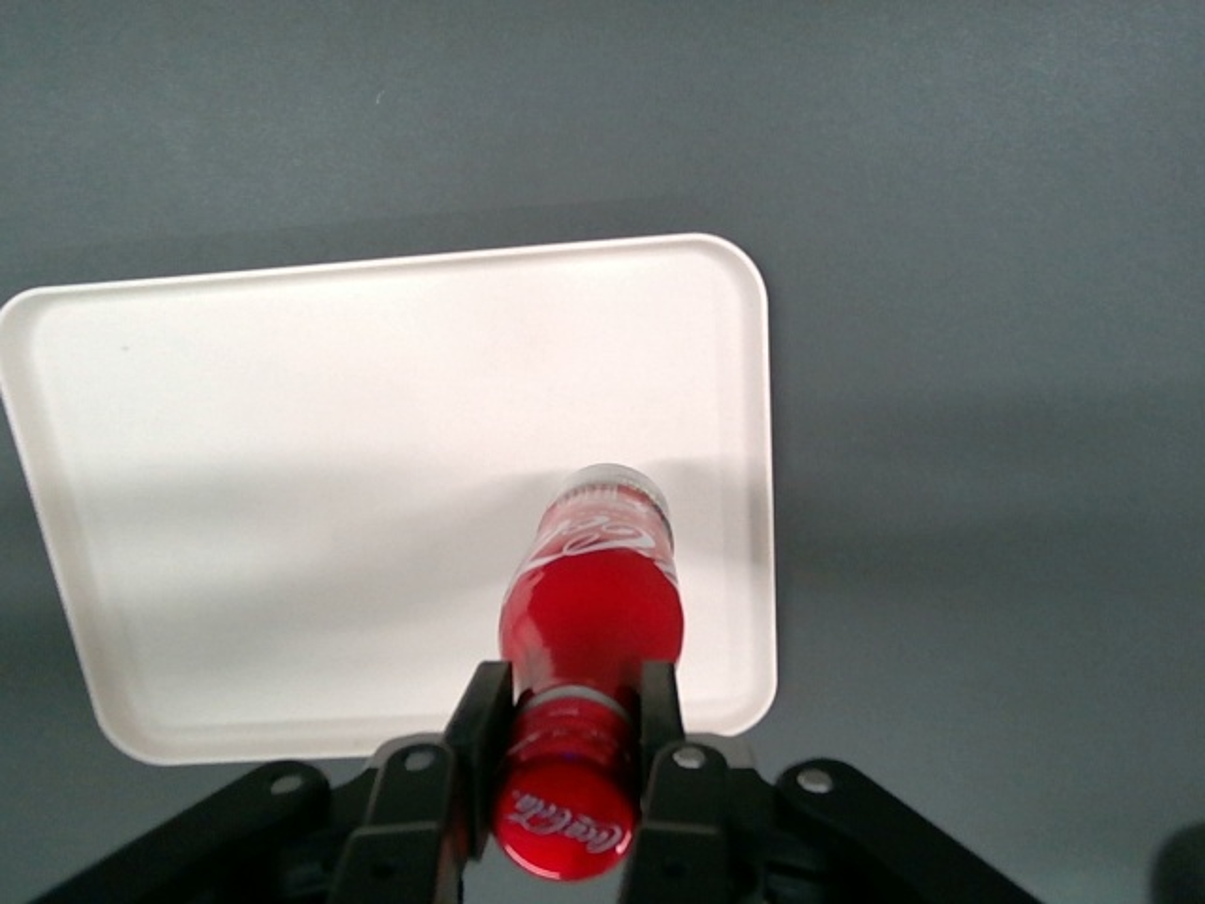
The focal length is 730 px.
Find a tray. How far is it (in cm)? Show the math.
Position in the image: (294, 469)
Endpoints: (41, 525), (768, 479)
Apparent span = √((768 − 41)² + (525 − 479)²) = 728 px
True span ≈ 38.9 cm
Distance = focal length × true span / apparent span = 730 × 38.9 / 728 = 39.0 cm
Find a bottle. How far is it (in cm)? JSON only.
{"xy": [592, 607], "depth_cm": 18.0}
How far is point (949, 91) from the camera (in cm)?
33.0
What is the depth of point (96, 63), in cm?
33.5
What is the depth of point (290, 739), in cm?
41.8
